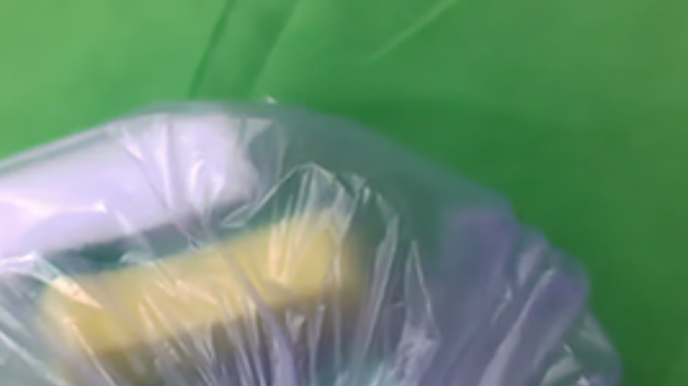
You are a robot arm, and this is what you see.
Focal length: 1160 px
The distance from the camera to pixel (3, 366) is 318 millimetres.
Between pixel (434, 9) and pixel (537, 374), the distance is 149 millimetres.
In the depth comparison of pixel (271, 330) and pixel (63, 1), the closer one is pixel (271, 330).
